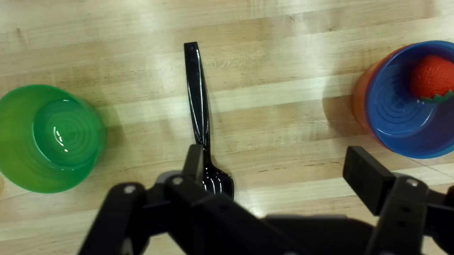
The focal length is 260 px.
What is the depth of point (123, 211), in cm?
9.2
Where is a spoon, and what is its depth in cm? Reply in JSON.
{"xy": [201, 117], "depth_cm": 31.1}
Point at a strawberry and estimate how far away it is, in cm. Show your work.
Position in the image: (431, 77)
Endpoints: (431, 55), (431, 100)
Span in pixels = 100 - 55 = 45 px
True span ≈ 4.6 cm
Distance from the camera = focal length · true span / span in pixels = 260 · 4.6 / 45 = 26.6 cm
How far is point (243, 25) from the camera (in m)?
0.310
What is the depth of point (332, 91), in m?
0.323
